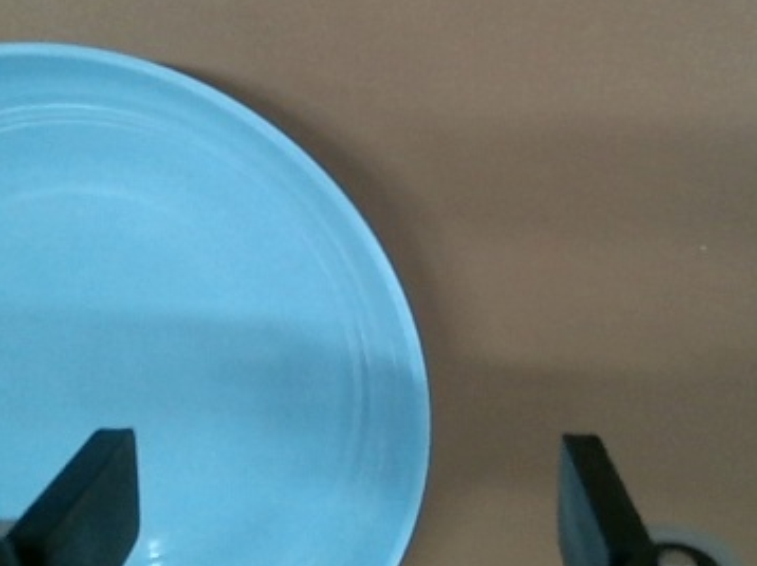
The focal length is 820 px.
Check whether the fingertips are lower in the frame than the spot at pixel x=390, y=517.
No.
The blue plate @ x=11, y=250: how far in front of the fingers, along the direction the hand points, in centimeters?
Approx. 6.9 cm.
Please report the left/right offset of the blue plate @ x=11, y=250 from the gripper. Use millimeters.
100 mm left.
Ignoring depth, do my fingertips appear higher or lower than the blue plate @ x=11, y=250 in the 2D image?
Lower.
